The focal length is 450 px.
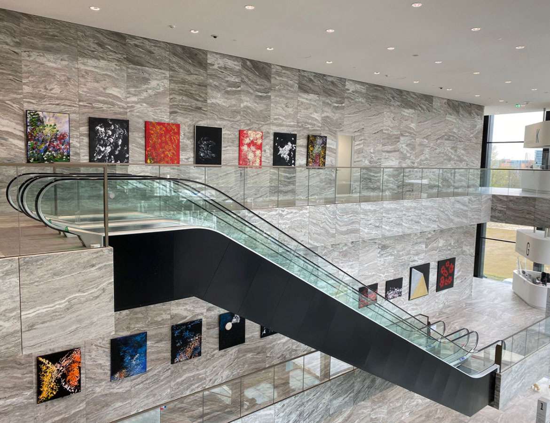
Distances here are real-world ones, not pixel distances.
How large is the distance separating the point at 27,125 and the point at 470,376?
14.3 meters

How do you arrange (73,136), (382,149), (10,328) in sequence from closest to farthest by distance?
(10,328), (73,136), (382,149)

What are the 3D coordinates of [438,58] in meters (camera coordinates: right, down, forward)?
(4.73, -4.45, 12.95)

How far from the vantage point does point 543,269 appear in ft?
80.1

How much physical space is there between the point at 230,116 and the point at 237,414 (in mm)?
8463

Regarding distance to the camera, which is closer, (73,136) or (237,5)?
(237,5)

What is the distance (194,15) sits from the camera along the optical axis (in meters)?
9.62

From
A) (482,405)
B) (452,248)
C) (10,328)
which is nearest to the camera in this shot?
(10,328)

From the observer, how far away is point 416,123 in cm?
1972

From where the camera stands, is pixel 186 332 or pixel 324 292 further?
pixel 186 332

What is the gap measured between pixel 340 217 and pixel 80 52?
8.65 meters

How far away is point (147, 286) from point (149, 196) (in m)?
1.37

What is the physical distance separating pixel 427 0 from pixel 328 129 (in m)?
8.02

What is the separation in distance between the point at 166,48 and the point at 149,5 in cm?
287

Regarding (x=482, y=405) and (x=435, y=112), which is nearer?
(x=482, y=405)

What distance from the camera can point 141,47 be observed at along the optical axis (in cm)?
1143

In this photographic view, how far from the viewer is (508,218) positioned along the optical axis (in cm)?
2080

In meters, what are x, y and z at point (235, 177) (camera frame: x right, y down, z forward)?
(-0.95, -0.82, 10.84)

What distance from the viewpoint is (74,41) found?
10.3m

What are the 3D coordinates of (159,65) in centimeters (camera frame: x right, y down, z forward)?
(-305, -387, 1180)

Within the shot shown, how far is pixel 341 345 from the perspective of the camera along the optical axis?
9.93 m

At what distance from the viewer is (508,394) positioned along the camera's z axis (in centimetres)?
1577

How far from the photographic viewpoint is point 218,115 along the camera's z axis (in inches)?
516
